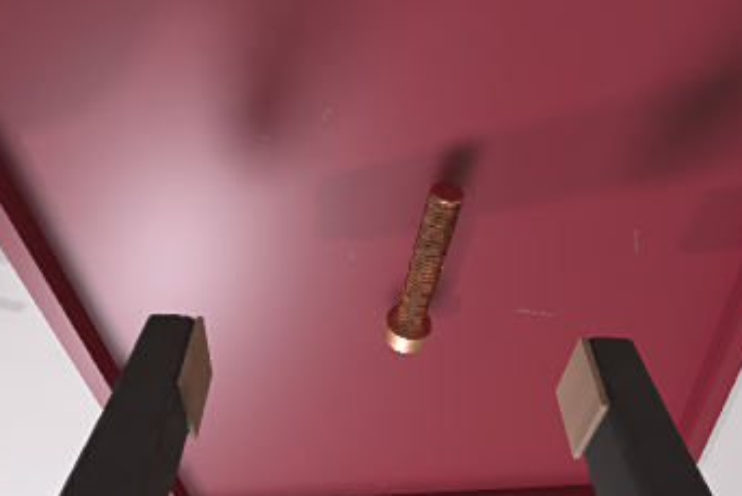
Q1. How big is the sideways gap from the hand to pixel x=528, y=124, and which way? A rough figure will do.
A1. 30 mm right

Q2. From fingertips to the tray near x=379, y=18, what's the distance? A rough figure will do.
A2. 67 mm

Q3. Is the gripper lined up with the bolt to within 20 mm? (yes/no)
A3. yes

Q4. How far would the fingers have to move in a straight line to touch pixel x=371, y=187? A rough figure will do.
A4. 38 mm

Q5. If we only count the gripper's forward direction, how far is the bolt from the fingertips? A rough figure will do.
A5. 24 mm

